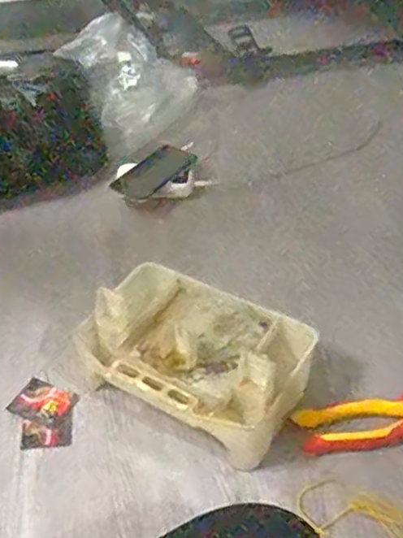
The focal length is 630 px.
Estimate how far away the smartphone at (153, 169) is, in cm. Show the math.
Edge pixels: (110, 183), (191, 179)
True size across the line of sight ~ 13.6 cm
Size in the image = sqrt((191 - 110)**2 + (183 - 179)**2) = 81 px
Depth = focal length * true size / size in the image = 630 * 13.6 / 81 = 105.8 cm
